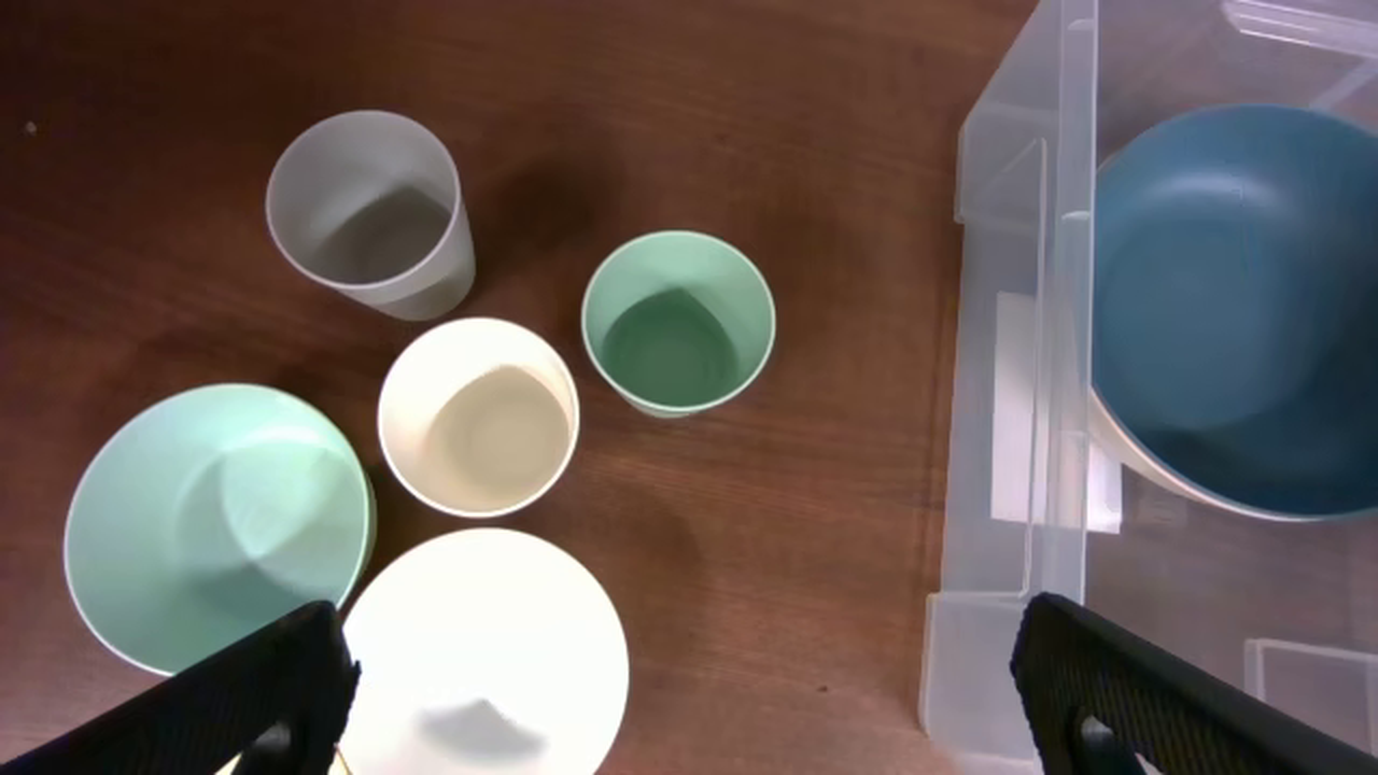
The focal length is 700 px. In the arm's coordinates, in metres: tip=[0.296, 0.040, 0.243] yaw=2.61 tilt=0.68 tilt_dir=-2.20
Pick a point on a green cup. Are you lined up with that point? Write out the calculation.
Green cup: pixel (677, 300)
Where the gripper would land if lowered straight down: (646, 572)
Gap right in the picture ≈ 0.012 m
Gap up in the picture ≈ 0.133 m
Picture right, in the arm's axes = (cos(yaw), sin(yaw)) = (cos(2.61), sin(2.61)) = (-0.862, 0.507)
Picture up, in the arm's axes = (-sin(yaw), cos(yaw)) = (-0.507, -0.862)
Move = gap right * picture right + gap up * picture up = 0.012 * (-0.862, 0.507) + 0.133 * (-0.507, -0.862) = (-0.078, -0.109) m
Target = tip + move = (0.296, 0.040) + (-0.078, -0.109) = (0.218, -0.069) m
Length of the move = sqrt((-0.078)^2 + (-0.109)^2) = 0.134 m
Lined up (within 0.02 m)? 0.134 >= 0.02, so no
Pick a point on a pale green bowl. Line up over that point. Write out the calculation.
Pale green bowl: pixel (222, 502)
Where the gripper would land if lowered straight down: (646, 572)
Gap right in the picture ≈ -0.203 m
Gap up in the picture ≈ 0.030 m
Picture right, in the arm's axes = (cos(yaw), sin(yaw)) = (cos(2.61), sin(2.61)) = (-0.862, 0.507)
Picture up, in the arm's axes = (-sin(yaw), cos(yaw)) = (-0.507, -0.862)
Move = gap right * picture right + gap up * picture up = -0.203 * (-0.862, 0.507) + 0.030 * (-0.507, -0.862) = (0.160, -0.129) m
Target = tip + move = (0.296, 0.040) + (0.160, -0.129) = (0.456, -0.089) m
Length of the move = sqrt(0.160^2 + (-0.129)^2) = 0.206 m
Lined up before the move (within 0.02 m)? 0.206 >= 0.02, so no
